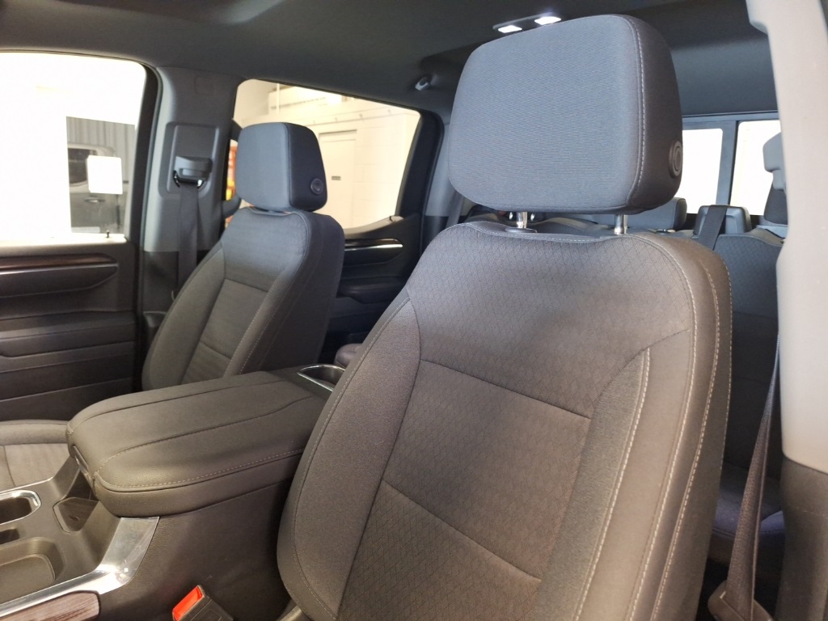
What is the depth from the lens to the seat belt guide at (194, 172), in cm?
143.0
